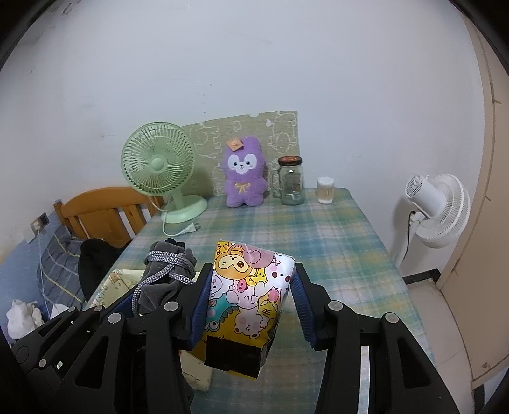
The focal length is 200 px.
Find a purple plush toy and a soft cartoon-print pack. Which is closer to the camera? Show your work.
Purple plush toy: pixel (242, 166), depth ≈ 58.6 cm
Soft cartoon-print pack: pixel (250, 283), depth ≈ 10.3 cm
Comparison: 10.3 < 58.6
Closer to the camera: soft cartoon-print pack
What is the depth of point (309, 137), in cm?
59.8
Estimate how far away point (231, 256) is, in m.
0.113
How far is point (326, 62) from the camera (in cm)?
45.0
